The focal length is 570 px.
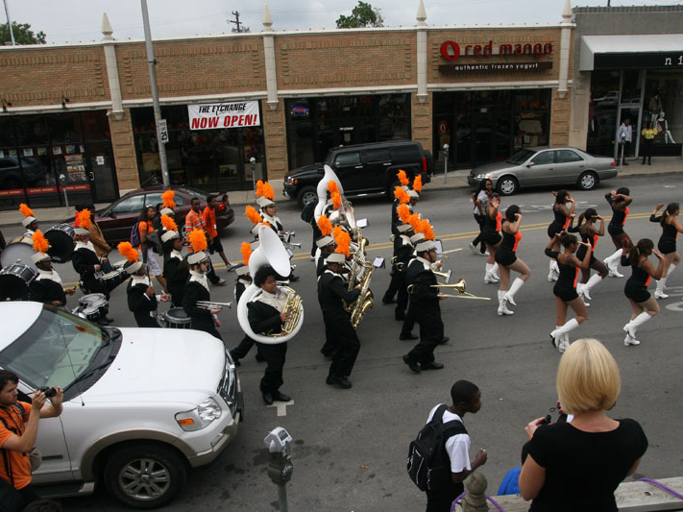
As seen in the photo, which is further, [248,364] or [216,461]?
[248,364]

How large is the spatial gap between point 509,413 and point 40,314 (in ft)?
16.2

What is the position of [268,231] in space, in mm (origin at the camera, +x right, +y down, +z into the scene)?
(-860, -283, 6655)

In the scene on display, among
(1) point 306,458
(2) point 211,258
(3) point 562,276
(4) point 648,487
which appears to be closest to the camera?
(4) point 648,487

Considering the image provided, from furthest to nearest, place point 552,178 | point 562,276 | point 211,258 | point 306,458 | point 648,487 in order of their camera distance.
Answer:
point 552,178, point 211,258, point 562,276, point 306,458, point 648,487

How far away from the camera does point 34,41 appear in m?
62.6

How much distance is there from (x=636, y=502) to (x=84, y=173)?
859 inches

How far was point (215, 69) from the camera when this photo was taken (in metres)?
20.8

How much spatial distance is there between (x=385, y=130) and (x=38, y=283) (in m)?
17.0

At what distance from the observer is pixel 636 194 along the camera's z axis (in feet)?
58.4

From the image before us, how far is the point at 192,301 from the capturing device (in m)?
7.01

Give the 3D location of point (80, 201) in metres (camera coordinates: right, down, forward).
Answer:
(-10.05, -2.11, 21.74)

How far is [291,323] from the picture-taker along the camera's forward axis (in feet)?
20.8

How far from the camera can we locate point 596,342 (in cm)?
269

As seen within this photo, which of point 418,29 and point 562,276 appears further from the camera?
point 418,29

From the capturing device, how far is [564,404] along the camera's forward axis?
9.01 feet

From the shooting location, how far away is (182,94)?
68.2 ft

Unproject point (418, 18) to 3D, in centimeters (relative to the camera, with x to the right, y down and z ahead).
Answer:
(290, -897, 2136)

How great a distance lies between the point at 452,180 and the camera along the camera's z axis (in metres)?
22.3

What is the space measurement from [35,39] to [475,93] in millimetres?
61269

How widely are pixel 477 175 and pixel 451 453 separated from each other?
16278mm

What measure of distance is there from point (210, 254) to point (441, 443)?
8883 millimetres

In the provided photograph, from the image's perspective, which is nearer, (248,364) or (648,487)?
(648,487)
